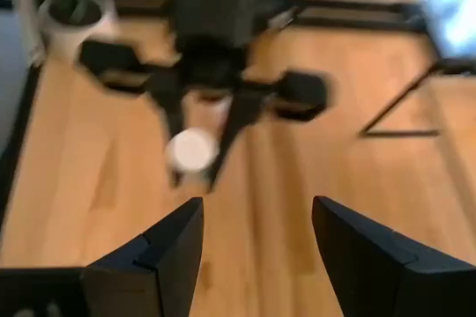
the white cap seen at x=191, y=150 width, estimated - 3.1 centimetres
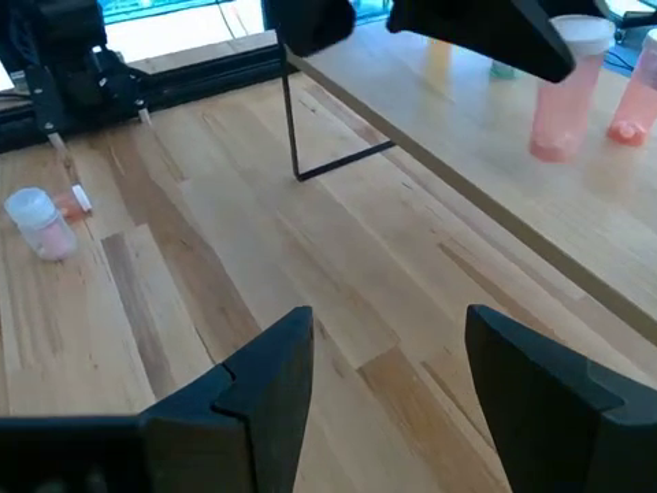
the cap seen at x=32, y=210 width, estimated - 3.6 centimetres
